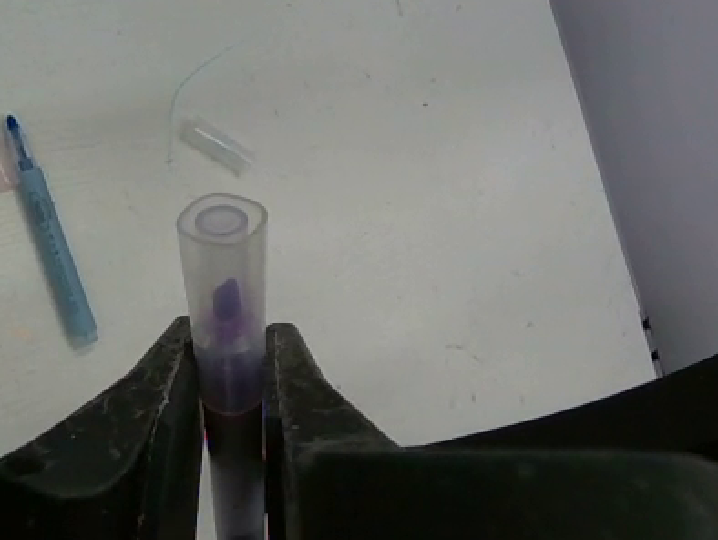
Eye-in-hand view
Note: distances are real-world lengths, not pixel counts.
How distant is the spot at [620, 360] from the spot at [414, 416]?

9.5 inches

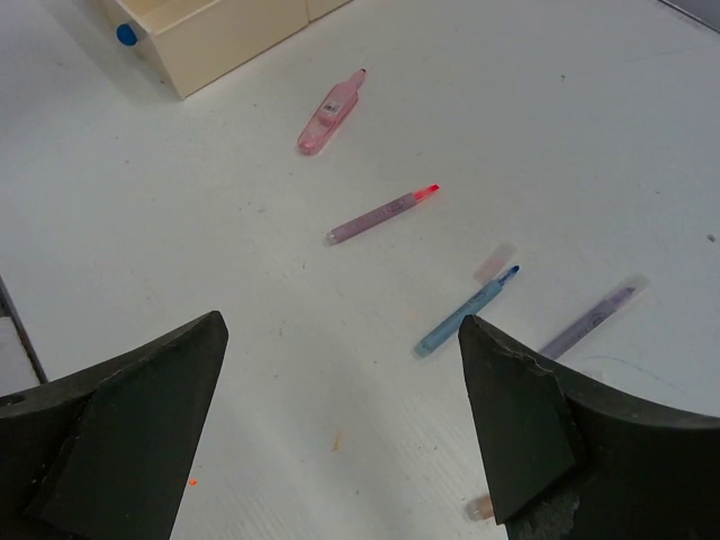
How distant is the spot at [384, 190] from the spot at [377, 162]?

1.2 inches

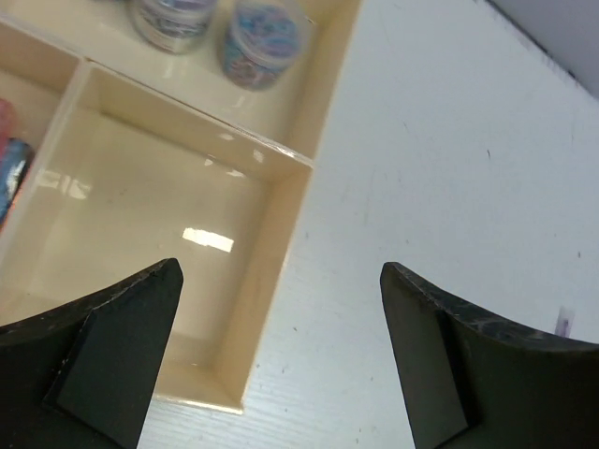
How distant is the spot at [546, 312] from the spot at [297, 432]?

13.7 inches

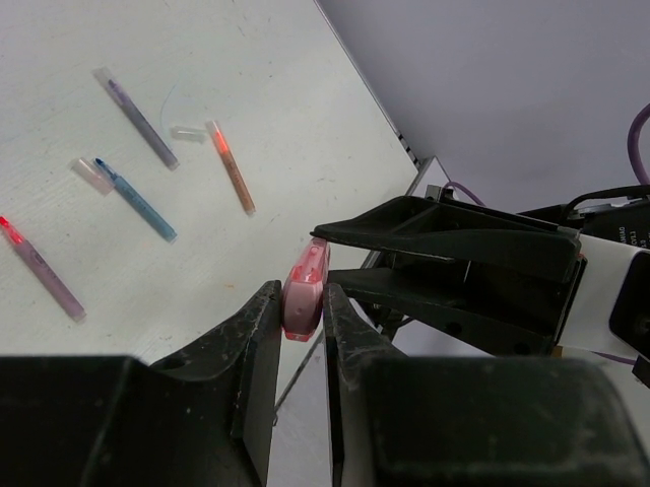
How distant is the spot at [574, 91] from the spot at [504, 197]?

9.2 inches

